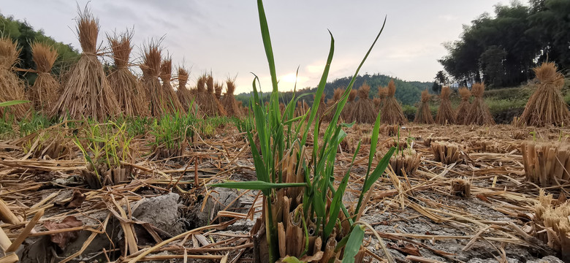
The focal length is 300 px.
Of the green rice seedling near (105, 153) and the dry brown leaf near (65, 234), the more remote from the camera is the green rice seedling.
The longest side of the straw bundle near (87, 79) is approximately 98 centimeters.
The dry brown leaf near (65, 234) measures 6 centimeters across.
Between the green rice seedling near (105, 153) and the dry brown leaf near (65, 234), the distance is 41 centimeters.
